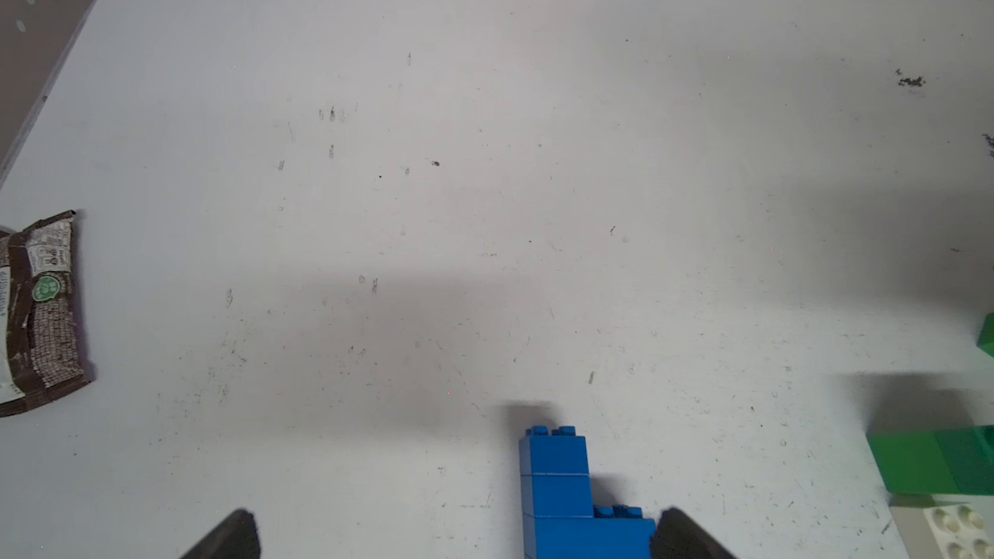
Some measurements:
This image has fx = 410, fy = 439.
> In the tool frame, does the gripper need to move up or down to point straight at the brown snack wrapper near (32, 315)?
For pointing at the brown snack wrapper near (32, 315), the required vertical shift in the tool frame is down.
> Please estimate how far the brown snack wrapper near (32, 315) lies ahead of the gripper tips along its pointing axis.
That'd be 6.2 inches.
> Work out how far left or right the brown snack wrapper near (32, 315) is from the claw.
Roughly 10.3 inches to the left for the brown snack wrapper near (32, 315).
